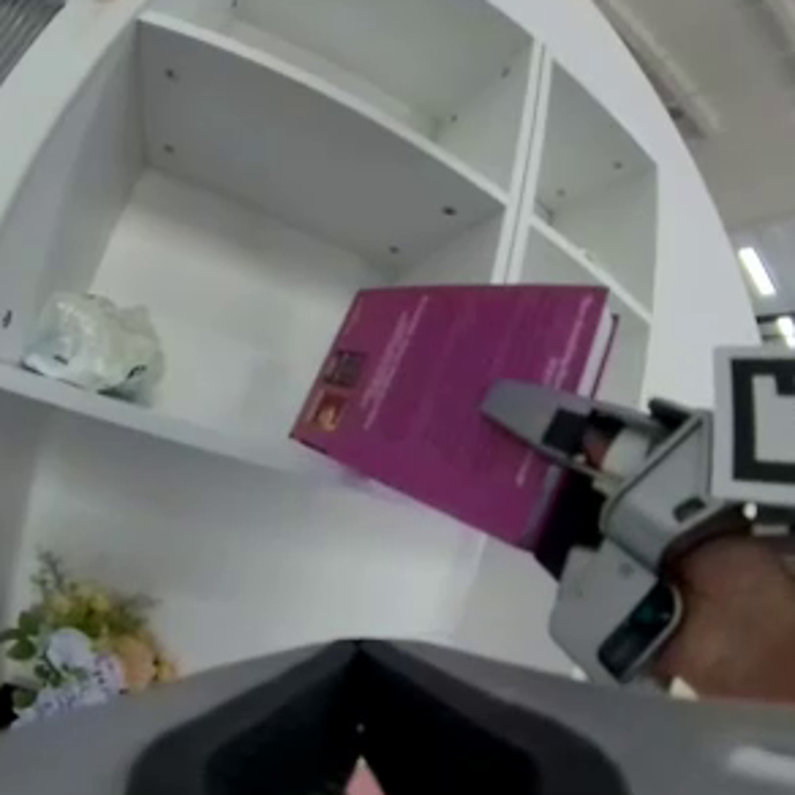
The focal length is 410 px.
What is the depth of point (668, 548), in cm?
12.2
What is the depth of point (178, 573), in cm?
50.9
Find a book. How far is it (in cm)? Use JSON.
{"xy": [396, 398], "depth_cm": 30.2}
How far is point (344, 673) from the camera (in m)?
0.092
